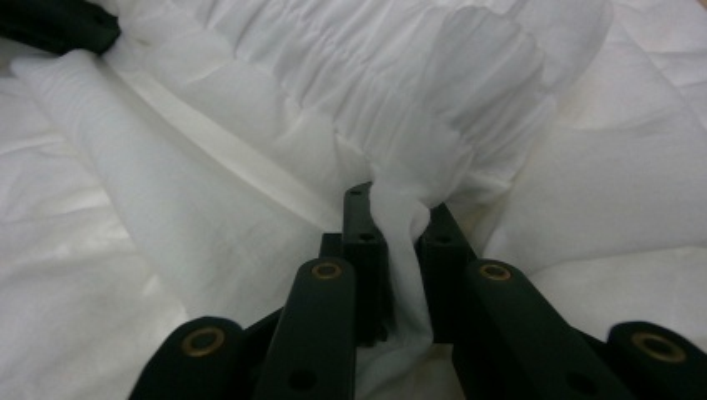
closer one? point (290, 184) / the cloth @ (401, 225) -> The cloth @ (401, 225).
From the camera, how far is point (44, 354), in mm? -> 95 mm.
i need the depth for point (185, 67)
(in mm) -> 135 mm.
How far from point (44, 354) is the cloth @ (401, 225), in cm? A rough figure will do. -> 10 cm.
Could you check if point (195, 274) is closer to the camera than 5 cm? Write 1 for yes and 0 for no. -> 0
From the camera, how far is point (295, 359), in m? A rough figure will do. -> 0.05 m.
